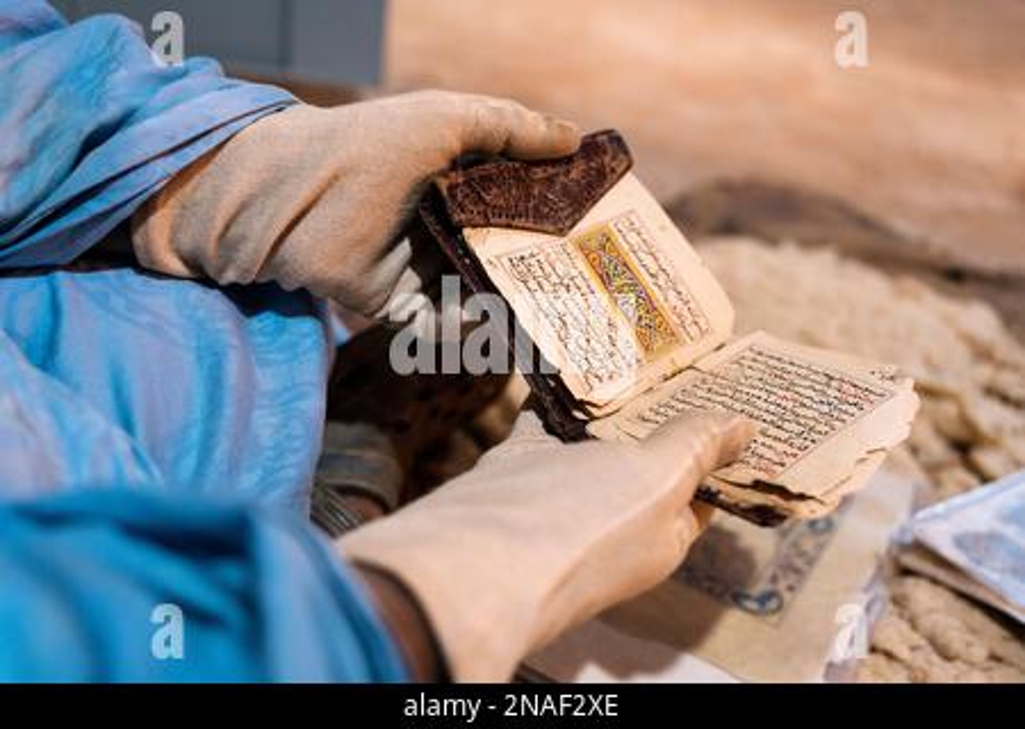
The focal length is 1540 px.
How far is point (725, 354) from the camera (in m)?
0.64
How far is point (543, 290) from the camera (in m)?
0.60
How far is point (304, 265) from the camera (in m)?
0.61
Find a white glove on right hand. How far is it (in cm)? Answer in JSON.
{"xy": [545, 536], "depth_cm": 48.4}
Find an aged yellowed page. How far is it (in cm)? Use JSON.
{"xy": [789, 418], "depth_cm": 59.6}
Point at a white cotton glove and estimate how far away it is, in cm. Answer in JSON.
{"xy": [333, 192], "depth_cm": 60.5}
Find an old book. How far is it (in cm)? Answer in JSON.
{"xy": [659, 333], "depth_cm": 62.2}
